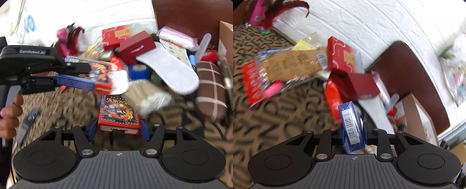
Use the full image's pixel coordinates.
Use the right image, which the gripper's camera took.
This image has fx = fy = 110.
Which has the lower depth value, the surface at x=387, y=126 or the packed cork insole at x=291, y=68?
Answer: The packed cork insole at x=291, y=68 is closer.
need distance the packed cork insole at x=291, y=68 to the cardboard container at x=418, y=116
(Unit: millimetres)
Answer: Just about 426 mm.
What's the camera depth reading for the cardboard container at x=418, y=116? (Unit: millimetres)
Answer: About 355 mm from the camera.
Estimate the distance between the camera and the surface at x=415, y=113. (Unit: millimetres)
Answer: The camera is 371 mm from the surface at x=415, y=113.
Guess how far the surface at x=304, y=110 is from the lens. (Unit: millimetres)
Answer: Estimated at 213 mm.
Does the surface at x=328, y=6 fall at a range of less than 500 mm from the camera? (Y/N)
Answer: Y
what is distance of the surface at x=290, y=83 to the camera
(Unit: millimetres)
Answer: Approximately 197 mm.
How far into the scene is the surface at x=428, y=95, counting from the camera? (Unit: millimetres)
Answer: Around 460 mm.
